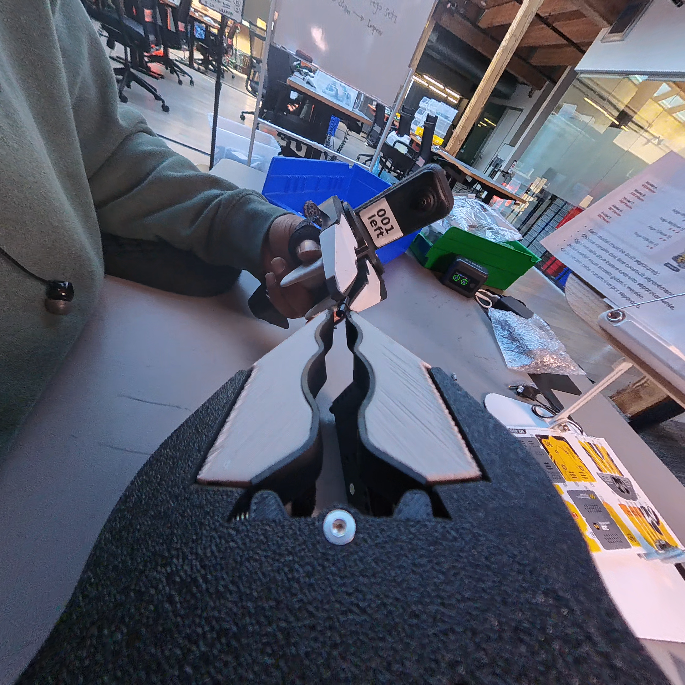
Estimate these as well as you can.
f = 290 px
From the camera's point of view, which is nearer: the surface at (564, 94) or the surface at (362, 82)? The surface at (362, 82) is the nearer one.
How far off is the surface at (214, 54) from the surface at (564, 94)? That's roughly 5.79 metres.
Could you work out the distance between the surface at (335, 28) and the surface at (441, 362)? ~2.42 metres
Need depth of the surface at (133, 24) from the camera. It's roughly 2.52 metres from the lens.
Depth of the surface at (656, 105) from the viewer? Estimated at 3.95 metres.
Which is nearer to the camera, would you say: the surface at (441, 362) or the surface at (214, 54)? Should be the surface at (441, 362).
